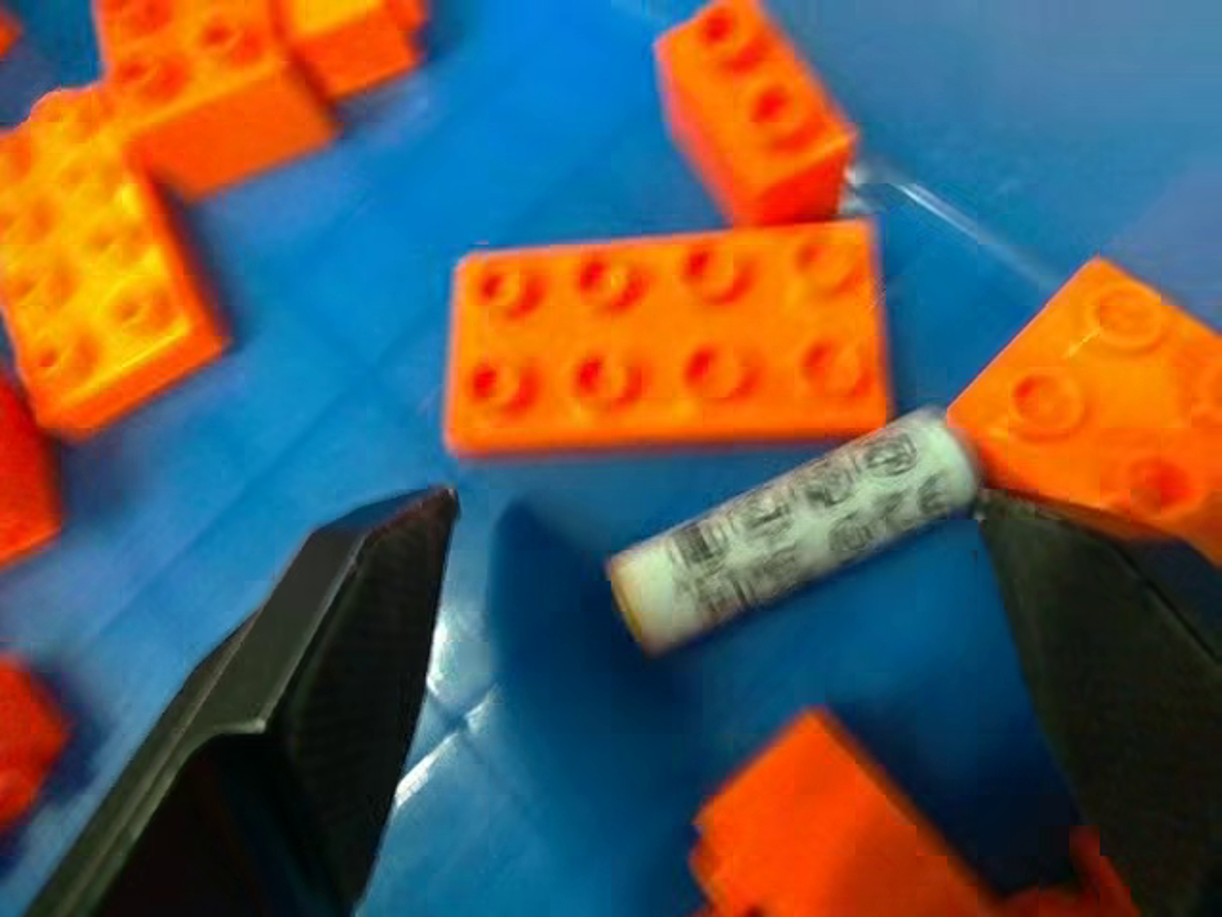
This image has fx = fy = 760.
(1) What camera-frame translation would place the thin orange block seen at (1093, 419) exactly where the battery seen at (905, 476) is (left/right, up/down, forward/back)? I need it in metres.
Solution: 0.023 to the left, then 0.007 down, then 0.001 forward
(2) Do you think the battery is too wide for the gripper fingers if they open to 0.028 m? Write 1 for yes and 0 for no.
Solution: 0
